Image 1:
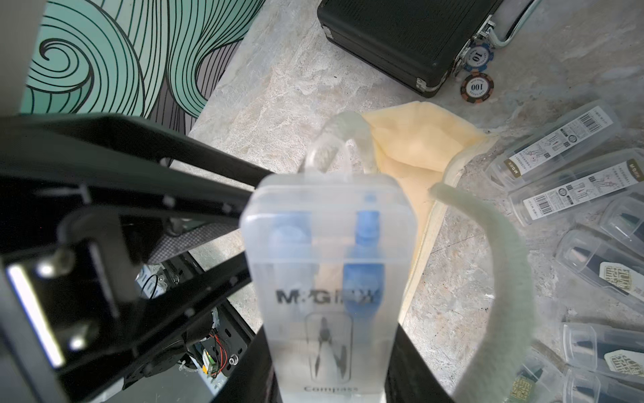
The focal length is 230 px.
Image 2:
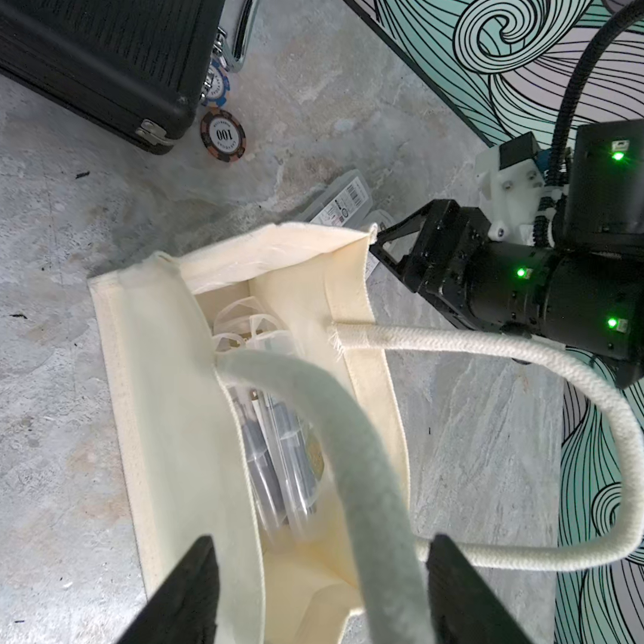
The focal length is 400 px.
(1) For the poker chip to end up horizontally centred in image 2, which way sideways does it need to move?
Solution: right
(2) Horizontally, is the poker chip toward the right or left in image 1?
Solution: right
